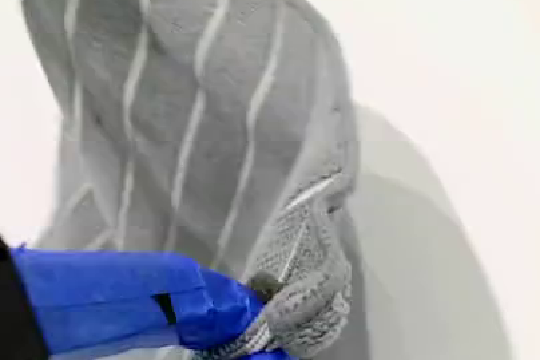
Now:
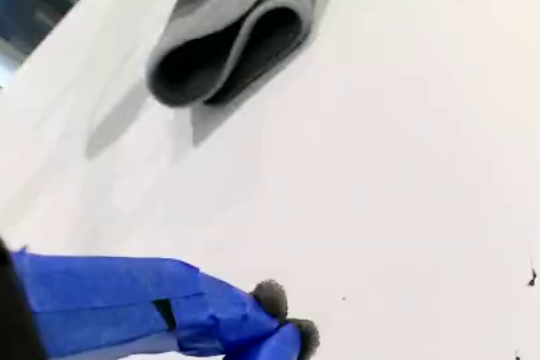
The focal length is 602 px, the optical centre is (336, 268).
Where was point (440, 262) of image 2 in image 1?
out of view
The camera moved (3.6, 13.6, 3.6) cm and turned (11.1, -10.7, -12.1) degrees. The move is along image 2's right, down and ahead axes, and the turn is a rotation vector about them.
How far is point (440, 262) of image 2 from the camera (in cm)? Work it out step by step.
Match in image 1: out of view, so can't triangulate
Depth ≈ 17.3 cm
